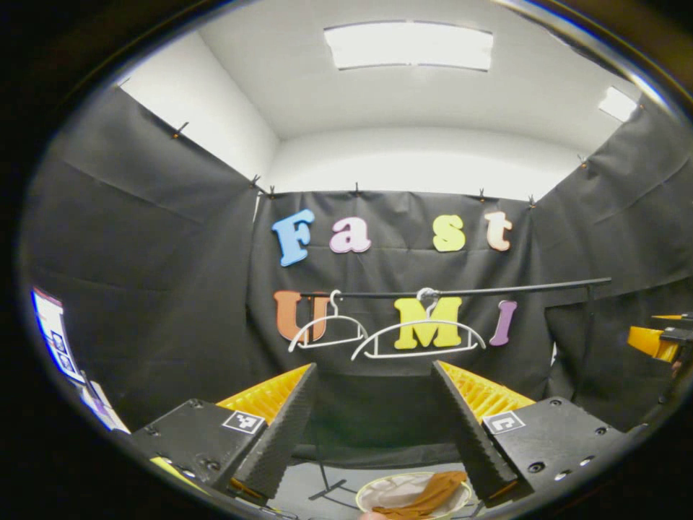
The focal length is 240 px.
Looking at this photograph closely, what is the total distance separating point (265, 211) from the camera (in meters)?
1.22

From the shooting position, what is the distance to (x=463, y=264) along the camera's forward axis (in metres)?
0.97

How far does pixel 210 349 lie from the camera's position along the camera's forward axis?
2.615 ft

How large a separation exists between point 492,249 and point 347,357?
0.89 metres

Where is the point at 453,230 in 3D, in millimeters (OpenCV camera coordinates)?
(518, -170, 1028)

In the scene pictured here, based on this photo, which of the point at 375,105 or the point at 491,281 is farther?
the point at 375,105

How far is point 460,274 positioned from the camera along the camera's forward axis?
964 mm

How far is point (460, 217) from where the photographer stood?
41.00 inches

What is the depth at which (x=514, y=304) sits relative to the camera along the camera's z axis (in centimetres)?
84.6

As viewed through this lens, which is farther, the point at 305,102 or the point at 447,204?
the point at 305,102

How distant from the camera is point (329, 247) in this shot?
44.25 inches

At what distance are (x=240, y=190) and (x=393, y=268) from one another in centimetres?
99.4

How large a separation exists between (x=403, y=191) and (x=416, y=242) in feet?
1.11

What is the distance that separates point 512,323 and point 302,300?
1.01m

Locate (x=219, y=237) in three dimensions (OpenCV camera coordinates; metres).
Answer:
(-0.622, -0.121, 1.002)

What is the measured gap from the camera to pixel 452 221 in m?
1.04

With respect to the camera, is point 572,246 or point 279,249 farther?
point 279,249

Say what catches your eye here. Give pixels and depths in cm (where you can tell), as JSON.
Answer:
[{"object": "crumpled brown garment", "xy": [432, 498]}, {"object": "black rail", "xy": [496, 290], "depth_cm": 37.9}]
